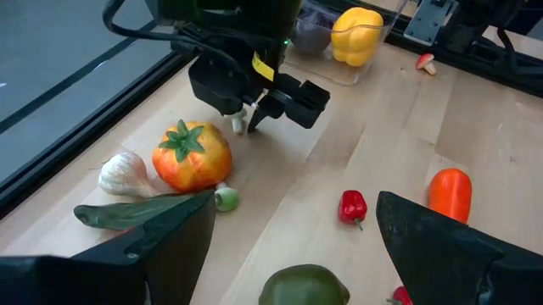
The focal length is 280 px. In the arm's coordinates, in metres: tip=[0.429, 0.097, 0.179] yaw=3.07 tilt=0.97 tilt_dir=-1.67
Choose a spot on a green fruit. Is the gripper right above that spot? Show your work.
Green fruit: at (305, 284)
Where the gripper would land: (278, 281)
Gap right in the image ~ 0.021 m
Gap up in the image ~ -0.003 m
Image right, in the arm's axes = (cos(yaw), sin(yaw)) = (cos(3.07), sin(3.07)) = (-0.997, 0.072)
Image up, in the arm's axes = (-sin(yaw), cos(yaw)) = (-0.072, -0.997)
Move = gap right * image right + gap up * image up = 0.021 * (-0.997, 0.072) + (-0.003) * (-0.072, -0.997) = (-0.021, 0.005) m
Goal = tip + move = (0.429, 0.097) + (-0.021, 0.005) = (0.408, 0.102) m
Distance to move = sqrt((-0.021)**2 + 0.005**2) = 0.022 m
Lined up (within 0.02 m)? 0.022 >= 0.02, so no
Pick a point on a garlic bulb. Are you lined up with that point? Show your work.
Garlic bulb: at (123, 173)
Where the gripper would land: (278, 281)
Gap right in the image ~ -0.158 m
Gap up in the image ~ 0.098 m
Image right, in the arm's axes = (cos(yaw), sin(yaw)) = (cos(3.07), sin(3.07)) = (-0.997, 0.072)
Image up, in the arm's axes = (-sin(yaw), cos(yaw)) = (-0.072, -0.997)
Move = gap right * image right + gap up * image up = -0.158 * (-0.997, 0.072) + 0.098 * (-0.072, -0.997) = (0.150, -0.109) m
Goal = tip + move = (0.429, 0.097) + (0.150, -0.109) = (0.579, -0.012) m
Distance to move = sqrt(0.150**2 + (-0.109)**2) = 0.185 m
Lined up (within 0.02 m)? 0.185 >= 0.02, so no
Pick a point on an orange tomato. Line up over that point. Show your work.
Orange tomato: at (191, 157)
Where the gripper would land: (278, 281)
Gap right in the image ~ -0.087 m
Gap up in the image ~ 0.107 m
Image right, in the arm's axes = (cos(yaw), sin(yaw)) = (cos(3.07), sin(3.07)) = (-0.997, 0.072)
Image up, in the arm's axes = (-sin(yaw), cos(yaw)) = (-0.072, -0.997)
Move = gap right * image right + gap up * image up = -0.087 * (-0.997, 0.072) + 0.107 * (-0.072, -0.997) = (0.079, -0.113) m
Goal = tip + move = (0.429, 0.097) + (0.079, -0.113) = (0.508, -0.016) m
Distance to move = sqrt(0.079**2 + (-0.113)**2) = 0.138 m
Lined up before moving (within 0.02 m)? 0.138 >= 0.02, so no
